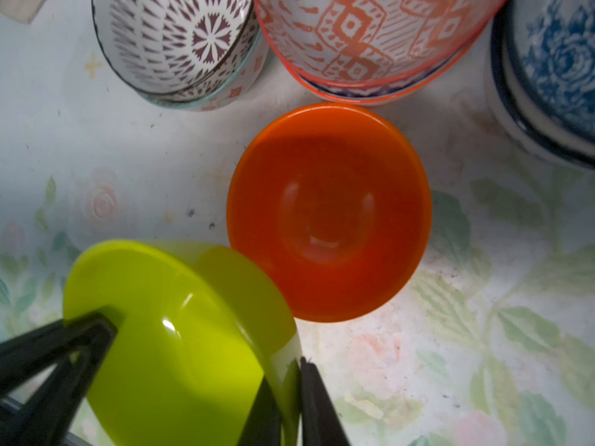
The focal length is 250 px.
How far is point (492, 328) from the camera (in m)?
0.166
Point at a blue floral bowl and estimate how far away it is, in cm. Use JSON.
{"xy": [572, 41], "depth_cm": 12.8}
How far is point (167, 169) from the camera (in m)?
0.236
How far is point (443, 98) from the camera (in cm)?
17.0
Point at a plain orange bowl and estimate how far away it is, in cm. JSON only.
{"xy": [329, 205], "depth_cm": 17.6}
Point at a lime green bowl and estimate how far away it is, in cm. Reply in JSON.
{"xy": [163, 407], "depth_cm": 12.7}
